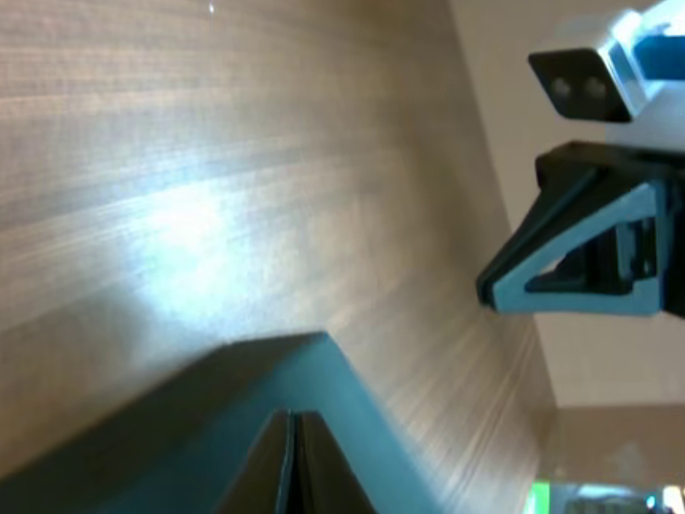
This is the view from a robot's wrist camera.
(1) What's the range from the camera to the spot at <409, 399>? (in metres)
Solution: Around 0.528 m.
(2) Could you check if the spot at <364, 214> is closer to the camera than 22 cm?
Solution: No.
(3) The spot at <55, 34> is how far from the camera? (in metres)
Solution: Around 0.276 m.
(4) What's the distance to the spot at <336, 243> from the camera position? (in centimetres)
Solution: Around 47.0 cm.
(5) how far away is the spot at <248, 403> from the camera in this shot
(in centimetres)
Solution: Around 23.9 cm.
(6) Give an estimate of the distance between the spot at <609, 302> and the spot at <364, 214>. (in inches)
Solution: Around 12.0 in.
